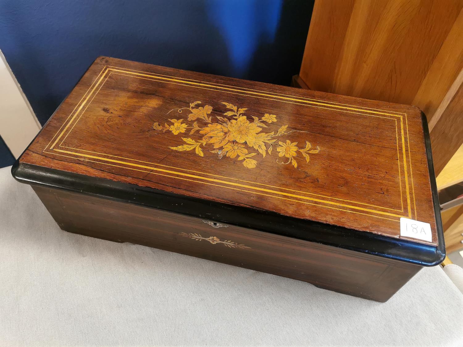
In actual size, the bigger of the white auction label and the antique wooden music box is the antique wooden music box.
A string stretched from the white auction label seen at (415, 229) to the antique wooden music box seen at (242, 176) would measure 21 cm.
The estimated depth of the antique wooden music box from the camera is 61 cm.
